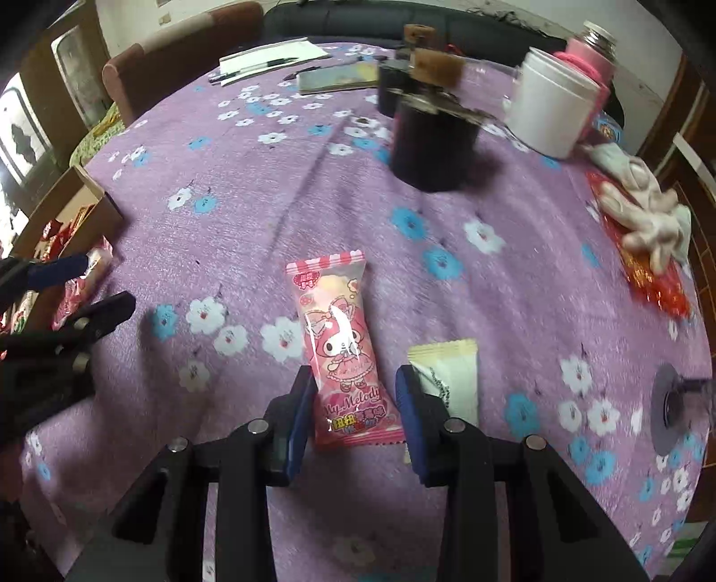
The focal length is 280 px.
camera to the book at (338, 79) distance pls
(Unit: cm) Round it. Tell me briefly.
Looks like 26 cm.
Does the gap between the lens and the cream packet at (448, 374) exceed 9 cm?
Yep
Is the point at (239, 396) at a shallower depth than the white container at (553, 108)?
Yep
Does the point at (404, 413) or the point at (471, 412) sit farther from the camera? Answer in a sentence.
It would be the point at (471, 412).
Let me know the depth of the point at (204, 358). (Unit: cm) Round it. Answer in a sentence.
Its depth is about 13 cm.
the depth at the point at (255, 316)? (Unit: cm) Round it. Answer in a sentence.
It's roughly 14 cm from the lens.
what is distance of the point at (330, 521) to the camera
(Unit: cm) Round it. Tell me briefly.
Estimated at 10 cm.
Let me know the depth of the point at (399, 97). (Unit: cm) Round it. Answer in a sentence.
It's about 14 cm away.
